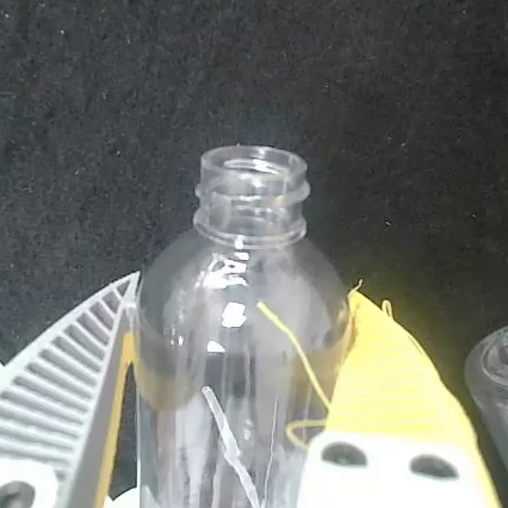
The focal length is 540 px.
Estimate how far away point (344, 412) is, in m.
0.091
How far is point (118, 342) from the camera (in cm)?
10.9
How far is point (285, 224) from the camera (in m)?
0.106
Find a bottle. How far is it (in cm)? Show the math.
Position in the image: (222, 379)
Edges: (135, 327), (352, 327)
Size in the image = 352 − 135 = 217 px
True size ≈ 4.4 cm
Depth = focal length × true size / size in the image = 540 × 4.4 / 217 = 10.9 cm
